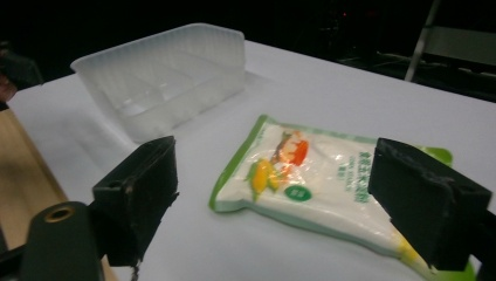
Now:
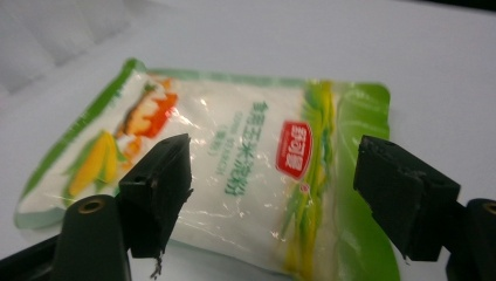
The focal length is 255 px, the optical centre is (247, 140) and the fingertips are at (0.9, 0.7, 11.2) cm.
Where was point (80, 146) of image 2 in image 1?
[249, 165]
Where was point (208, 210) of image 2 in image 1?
[348, 209]
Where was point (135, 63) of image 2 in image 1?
[266, 118]
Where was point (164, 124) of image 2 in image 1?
[304, 158]
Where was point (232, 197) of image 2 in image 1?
[361, 203]
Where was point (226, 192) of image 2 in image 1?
[356, 201]
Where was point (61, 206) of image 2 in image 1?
[247, 199]
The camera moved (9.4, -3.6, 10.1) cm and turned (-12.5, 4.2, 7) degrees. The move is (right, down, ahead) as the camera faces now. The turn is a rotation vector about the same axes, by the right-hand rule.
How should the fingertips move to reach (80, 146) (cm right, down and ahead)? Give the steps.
In image 1: (249, 165)
Lens distortion: small
Corrected for the turn = (249, 165) rotated by (12.5, -4.2, -7) degrees = (230, 110)
Shift in x = 230 - 80 = 150 px
Pixels from centre = 230 - 247 = -17 px
Depth = (focal length * move right - pixels from centre * move ahead) / shift = (255 * 9.4 - (-17) * 10.1) / 150 = (2397 - (-171.7)) / 150 = 2568.7 / 150 = 17.1 cm
Right of the camera = (x - centre x) * depth / focal length = (80 - 247) * 17.1 / 255 = -11.2 cm
Down from the camera = (y - centre y) * depth / focal length = (146 - 140) * 17.1 / 255 = 0.4 cm
Offset = (right, down, depth) - fingertips = (-11.2, 0.4, 17.1) - (0.9, 0.7, 11.2) = (-12.1, -0.3, 5.9) cm
If I closed now, would that point be between the fingertips? no
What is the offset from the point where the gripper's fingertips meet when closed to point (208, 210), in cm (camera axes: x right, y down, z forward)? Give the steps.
In image 1: (348, 209)
Lens distortion: small
Corrected for the turn = (348, 209) rotated by (12.5, -4.2, -7) degrees = (328, 140)
Shift in x = 328 - 208 = 120 px
Pixels from centre = 328 - 247 = 81 px
Depth = (focal length * move right - pixels from centre * move ahead) / shift = (255 * 9.4 - 81 * 10.1) / 120 = (2397 - 818.1) / 120 = 1578.9 / 120 = 13.2 cm
Right of the camera = (x - centre x) * depth / focal length = (208 - 247) * 13.2 / 255 = -2.0 cm
Down from the camera = (y - centre y) * depth / focal length = (210 - 140) * 13.2 / 255 = 3.6 cm
Offset = (right, down, depth) - fingertips = (-2.0, 3.6, 13.2) - (0.9, 0.7, 11.2) = (-2.9, 2.9, 2.0) cm
If I closed now, would that point be between the fingertips? no
